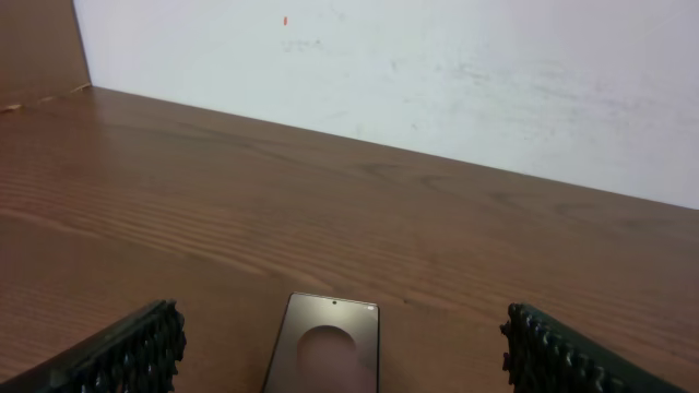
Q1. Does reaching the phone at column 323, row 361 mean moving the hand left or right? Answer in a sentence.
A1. In the photo, the phone at column 323, row 361 is found to the left of the gripper.

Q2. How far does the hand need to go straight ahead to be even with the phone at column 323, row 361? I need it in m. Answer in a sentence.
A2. Looking down the gripper's axis, the fingertips are behind the phone at column 323, row 361 by 0.108 m.

